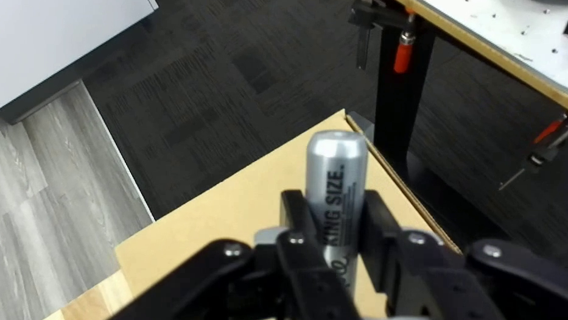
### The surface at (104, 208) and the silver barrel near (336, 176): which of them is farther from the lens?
The surface at (104, 208).

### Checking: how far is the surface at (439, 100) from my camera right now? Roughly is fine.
143 cm.

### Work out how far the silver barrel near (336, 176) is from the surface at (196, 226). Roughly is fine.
20 cm.

